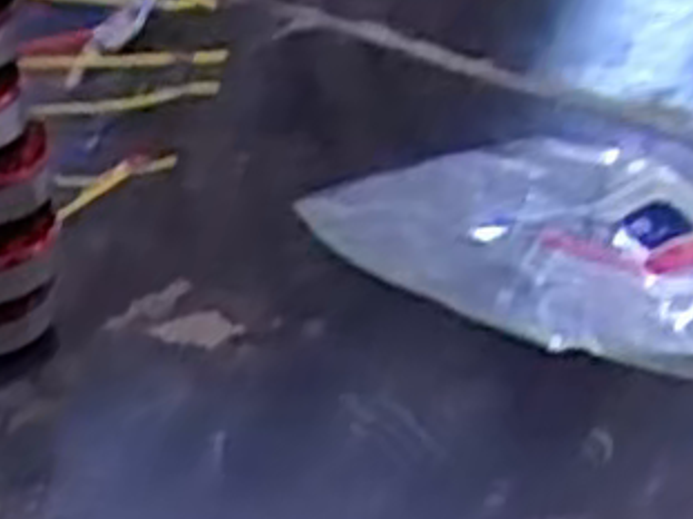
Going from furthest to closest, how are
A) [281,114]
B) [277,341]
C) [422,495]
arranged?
[281,114] → [277,341] → [422,495]

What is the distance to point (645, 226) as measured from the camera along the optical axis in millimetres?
812

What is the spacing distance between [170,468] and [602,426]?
0.609 feet

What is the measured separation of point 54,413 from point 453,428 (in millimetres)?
172

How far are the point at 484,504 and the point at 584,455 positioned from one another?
0.053m

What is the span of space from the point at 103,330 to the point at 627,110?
39.1cm

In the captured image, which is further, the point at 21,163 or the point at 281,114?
the point at 281,114

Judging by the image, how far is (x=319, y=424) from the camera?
686 millimetres

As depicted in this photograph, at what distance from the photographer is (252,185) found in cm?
86.7

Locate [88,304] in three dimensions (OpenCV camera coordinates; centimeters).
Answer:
(-12.1, 2.1, 73.9)

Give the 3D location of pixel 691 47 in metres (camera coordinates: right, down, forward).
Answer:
(0.225, -0.138, 1.061)

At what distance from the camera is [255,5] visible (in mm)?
1029

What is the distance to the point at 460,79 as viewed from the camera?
0.988 meters

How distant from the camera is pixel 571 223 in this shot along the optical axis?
80.0 cm

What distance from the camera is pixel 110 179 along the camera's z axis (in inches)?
31.61

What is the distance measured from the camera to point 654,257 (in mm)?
777

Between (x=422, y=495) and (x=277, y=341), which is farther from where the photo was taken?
(x=277, y=341)

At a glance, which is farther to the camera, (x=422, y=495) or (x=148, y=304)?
(x=148, y=304)

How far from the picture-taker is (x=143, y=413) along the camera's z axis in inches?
26.87

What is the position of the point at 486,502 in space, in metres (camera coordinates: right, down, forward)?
(0.057, 0.099, 0.650)

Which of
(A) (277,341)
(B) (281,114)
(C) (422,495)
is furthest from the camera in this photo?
(B) (281,114)

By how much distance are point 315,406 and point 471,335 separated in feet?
0.271

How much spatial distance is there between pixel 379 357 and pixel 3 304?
0.169 metres
